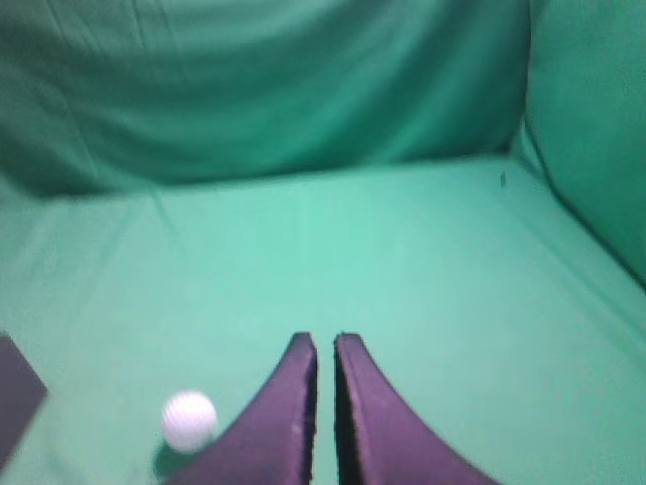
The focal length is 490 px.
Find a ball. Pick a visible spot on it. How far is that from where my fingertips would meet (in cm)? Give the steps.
Where the fingertips would meet: pixel (320, 328), depth ≈ 12.1 cm
Ball: pixel (189, 420), depth ≈ 35.6 cm
Forward = object depth − fingertip depth = 35.6 − 12.1 = 23.5 cm
Right of the fingertips ≈ -9.6 cm
Down from the fingertips ≈ 11.5 cm
Total distance = √(forward² + right² + down²) = √(23.5² + (-9.6)² + 11.5²) = 27.9 cm
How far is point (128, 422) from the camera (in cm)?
39.4
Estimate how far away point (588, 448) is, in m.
0.334
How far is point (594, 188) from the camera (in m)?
0.485
